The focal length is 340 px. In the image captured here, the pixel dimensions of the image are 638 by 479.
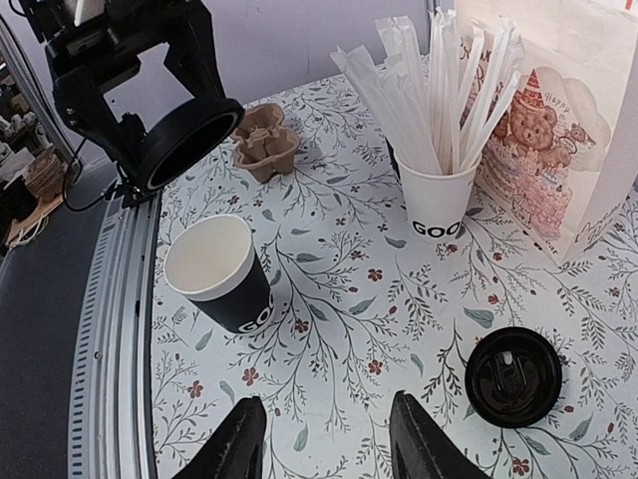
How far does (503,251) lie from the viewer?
0.344 m

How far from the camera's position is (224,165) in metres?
0.578

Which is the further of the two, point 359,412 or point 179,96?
point 179,96

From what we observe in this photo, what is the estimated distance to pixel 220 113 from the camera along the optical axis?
0.181 metres

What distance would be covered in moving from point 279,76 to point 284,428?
76.4cm

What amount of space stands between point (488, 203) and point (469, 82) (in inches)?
6.80

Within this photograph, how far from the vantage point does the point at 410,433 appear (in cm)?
7.6

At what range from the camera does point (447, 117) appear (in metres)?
0.292

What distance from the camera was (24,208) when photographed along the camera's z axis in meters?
0.641

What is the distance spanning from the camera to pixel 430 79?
0.969ft

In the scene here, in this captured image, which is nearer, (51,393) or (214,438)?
(214,438)

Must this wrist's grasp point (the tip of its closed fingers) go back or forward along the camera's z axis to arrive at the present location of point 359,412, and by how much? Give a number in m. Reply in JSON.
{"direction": "forward", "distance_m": 0.176}

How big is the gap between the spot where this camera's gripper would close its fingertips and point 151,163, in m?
0.155

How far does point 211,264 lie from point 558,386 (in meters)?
0.322

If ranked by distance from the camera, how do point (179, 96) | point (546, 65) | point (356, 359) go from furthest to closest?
1. point (179, 96)
2. point (356, 359)
3. point (546, 65)

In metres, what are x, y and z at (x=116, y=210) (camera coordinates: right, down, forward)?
(-0.390, -0.052, 0.569)

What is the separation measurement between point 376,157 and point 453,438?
0.392 meters

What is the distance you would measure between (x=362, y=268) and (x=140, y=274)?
12.34 inches

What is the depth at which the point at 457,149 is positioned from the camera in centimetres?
28.9

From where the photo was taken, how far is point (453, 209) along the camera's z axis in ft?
1.059

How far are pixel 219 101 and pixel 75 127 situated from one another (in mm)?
106

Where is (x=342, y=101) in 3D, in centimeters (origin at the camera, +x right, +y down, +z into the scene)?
(4.4, -27.4, 64.8)

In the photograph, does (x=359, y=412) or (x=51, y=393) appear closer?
(x=359, y=412)

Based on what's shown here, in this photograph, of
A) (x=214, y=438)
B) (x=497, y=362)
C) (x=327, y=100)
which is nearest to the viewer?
(x=214, y=438)

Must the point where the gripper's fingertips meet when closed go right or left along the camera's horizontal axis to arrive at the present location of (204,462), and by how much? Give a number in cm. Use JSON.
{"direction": "left", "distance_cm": 2.6}

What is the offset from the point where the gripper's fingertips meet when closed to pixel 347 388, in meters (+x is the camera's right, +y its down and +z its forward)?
(0.023, 0.085, 0.194)

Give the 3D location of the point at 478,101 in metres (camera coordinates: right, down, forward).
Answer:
(0.135, -0.116, 0.252)
